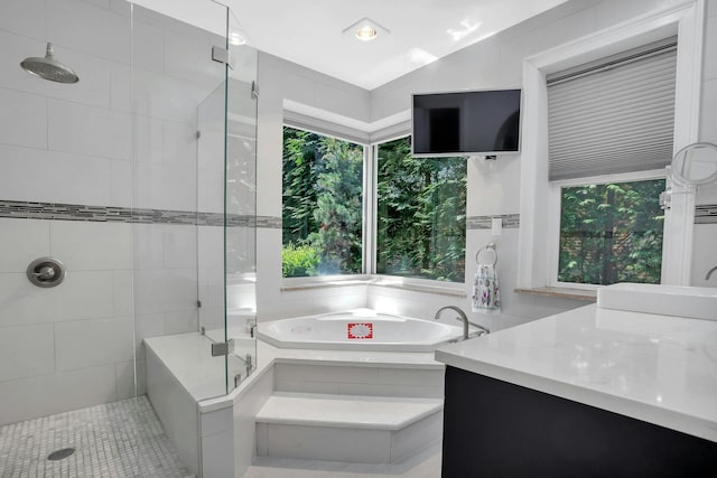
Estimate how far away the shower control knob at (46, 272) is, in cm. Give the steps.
Edges: (26, 272), (65, 272)
Real size ≈ 20.9 cm
Apparent size = 65 − 26 = 39 px
Focal length ≈ 370 px
Depth = focal length × real size / apparent size = 370 × 20.9 / 39 = 198.3 cm
